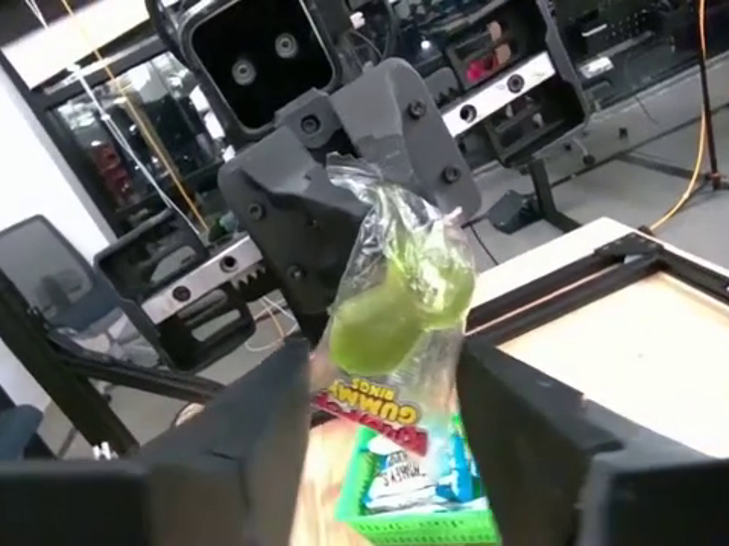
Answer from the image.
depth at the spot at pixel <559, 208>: 278 cm
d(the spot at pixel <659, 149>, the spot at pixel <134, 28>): 334 cm
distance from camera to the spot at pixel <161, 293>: 17 cm
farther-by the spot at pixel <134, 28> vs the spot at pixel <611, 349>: 258 cm
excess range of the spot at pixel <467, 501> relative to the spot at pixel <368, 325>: 33 cm
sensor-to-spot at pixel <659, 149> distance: 290 cm
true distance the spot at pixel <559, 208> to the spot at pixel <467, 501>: 261 cm
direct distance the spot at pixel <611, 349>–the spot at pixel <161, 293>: 52 cm
